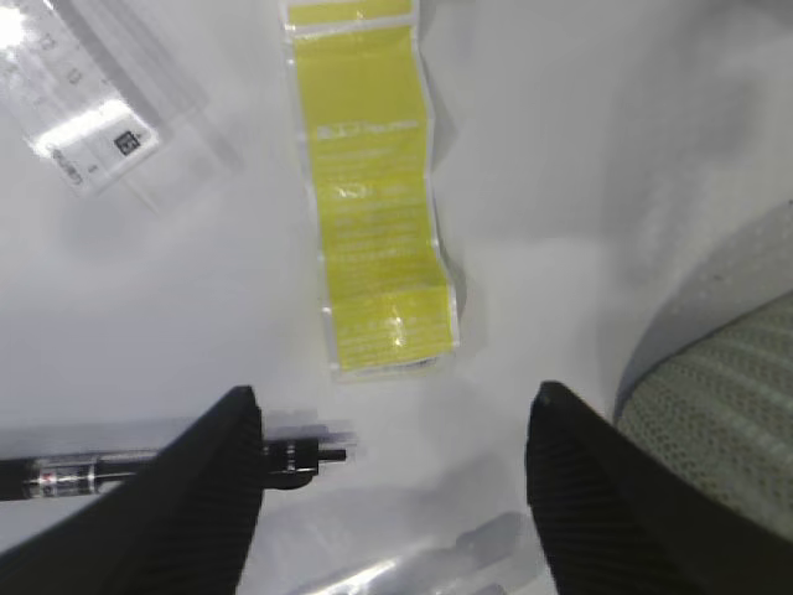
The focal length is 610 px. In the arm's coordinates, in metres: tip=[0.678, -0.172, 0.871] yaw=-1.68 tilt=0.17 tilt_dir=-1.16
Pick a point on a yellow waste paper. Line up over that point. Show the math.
Yellow waste paper: at (372, 211)
Going straight down, the gripper lands at: (361, 301)
Offset right in the image ≈ 0.006 m
Offset up in the image ≈ 0.021 m
Image right, in the arm's axes = (cos(yaw), sin(yaw)) = (cos(-1.68), sin(-1.68)) = (-0.109, -0.994)
Image up, in the arm's axes = (-sin(yaw), cos(yaw)) = (0.994, -0.109)
Move = offset right · image right + offset up · image up = 0.006 · (-0.109, -0.994) + 0.021 · (0.994, -0.109) = (0.020, -0.008) m
Target = tip + move = (0.678, -0.172) + (0.020, -0.008) = (0.698, -0.180) m
Length of the move = √(0.020² + (-0.008)²) = 0.022 m
Lined up to begin with (within 0.02 m)? 0.022 ≥ 0.02, so no
